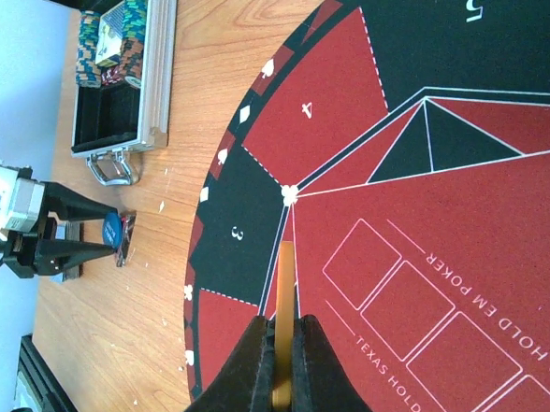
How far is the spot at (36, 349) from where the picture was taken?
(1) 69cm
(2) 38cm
1

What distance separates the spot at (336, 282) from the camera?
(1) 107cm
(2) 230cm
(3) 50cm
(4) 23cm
4

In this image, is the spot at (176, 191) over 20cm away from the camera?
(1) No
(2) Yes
2

